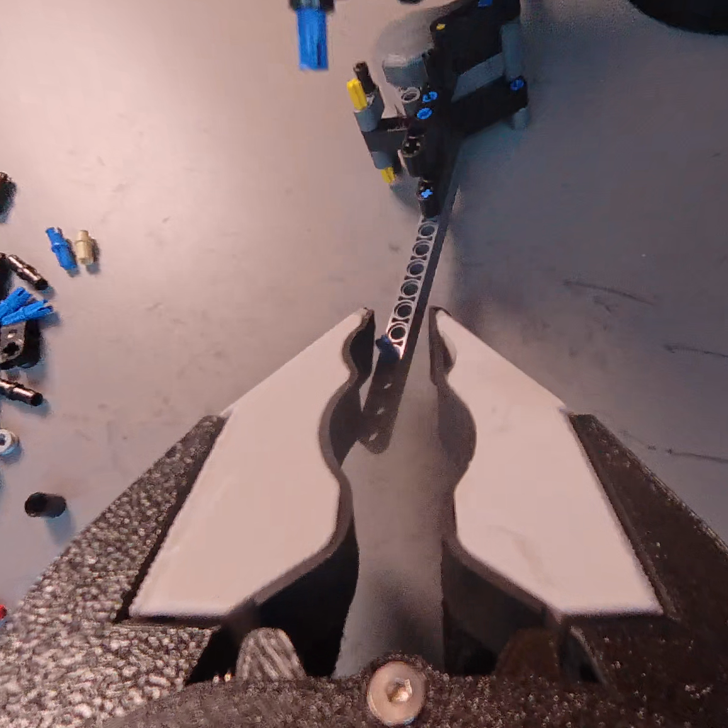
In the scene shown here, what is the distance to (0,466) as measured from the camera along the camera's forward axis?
17.2 centimetres

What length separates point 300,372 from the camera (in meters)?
0.11

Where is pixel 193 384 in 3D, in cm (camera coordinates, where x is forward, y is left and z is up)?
(17.7, 5.6, -0.7)

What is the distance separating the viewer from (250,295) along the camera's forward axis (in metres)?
0.19

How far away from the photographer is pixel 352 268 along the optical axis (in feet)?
0.61

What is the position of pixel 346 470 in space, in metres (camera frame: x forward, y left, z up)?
(0.164, 0.005, -0.034)

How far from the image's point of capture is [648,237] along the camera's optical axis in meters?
0.18

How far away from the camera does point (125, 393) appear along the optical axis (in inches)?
7.00

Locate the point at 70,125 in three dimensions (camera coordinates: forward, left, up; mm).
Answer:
(217, 116, 95)

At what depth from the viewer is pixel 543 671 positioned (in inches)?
2.16

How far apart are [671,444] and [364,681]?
14.5 cm

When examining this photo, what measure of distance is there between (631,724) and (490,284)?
0.15 m

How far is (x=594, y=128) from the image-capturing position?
7.88 inches

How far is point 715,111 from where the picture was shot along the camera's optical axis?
0.20 m

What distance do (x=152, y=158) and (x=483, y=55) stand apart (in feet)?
0.43
